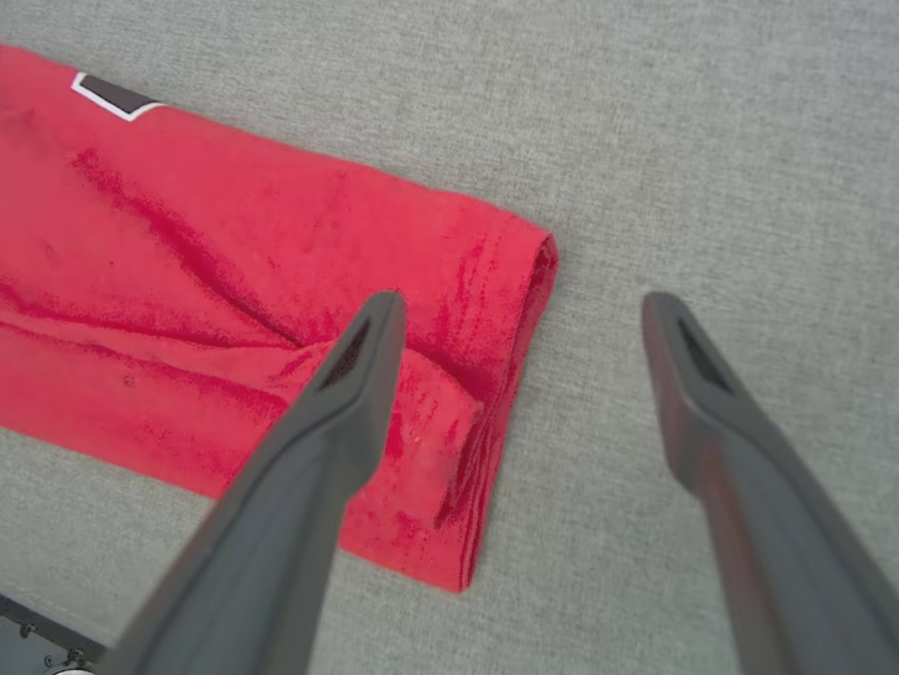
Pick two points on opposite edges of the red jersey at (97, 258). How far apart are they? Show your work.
Actual span ≈ 12.4 cm
Endpoints: (33, 436), (155, 101)
Span in pixels = sqrt((155 - 33)^2 + (436 - 101)^2) = 357 px
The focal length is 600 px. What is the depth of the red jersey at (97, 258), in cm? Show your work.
Distance = focal length * actual span / span in pixels = 600 * 12.4 / 357 = 20.8 cm
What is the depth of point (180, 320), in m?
0.189
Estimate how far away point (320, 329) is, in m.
0.180
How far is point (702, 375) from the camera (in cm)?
8.9
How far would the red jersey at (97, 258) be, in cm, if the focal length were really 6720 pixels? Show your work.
Distance = focal length * actual span / span in pixels = 6720 * 12.4 / 357 = 233.4 cm
